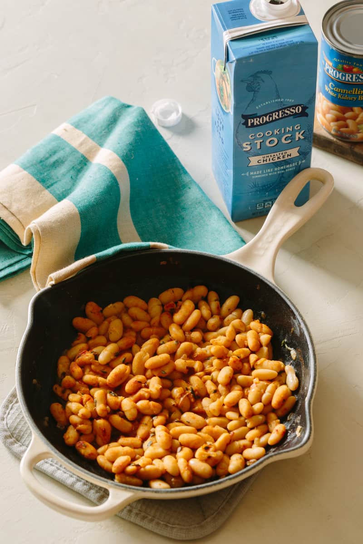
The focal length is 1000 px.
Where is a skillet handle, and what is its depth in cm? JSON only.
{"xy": [62, 503], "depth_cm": 77.0}
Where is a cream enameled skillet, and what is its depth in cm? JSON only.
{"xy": [144, 285], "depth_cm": 95.3}
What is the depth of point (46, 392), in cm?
88.7
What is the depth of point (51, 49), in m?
1.214
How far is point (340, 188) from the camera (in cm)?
104.6
